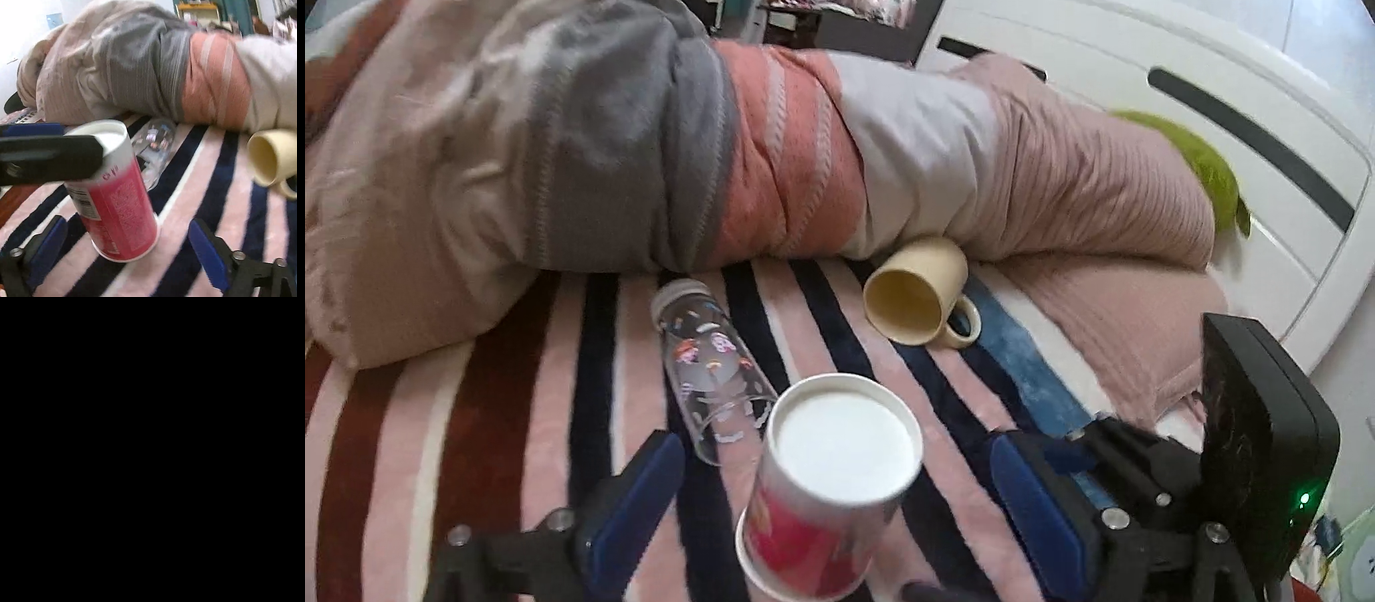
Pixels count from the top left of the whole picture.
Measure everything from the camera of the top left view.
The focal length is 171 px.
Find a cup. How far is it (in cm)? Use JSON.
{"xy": [118, 197], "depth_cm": 11.4}
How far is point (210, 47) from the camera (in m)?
0.21
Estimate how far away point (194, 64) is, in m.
0.24
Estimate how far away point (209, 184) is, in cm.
22.0
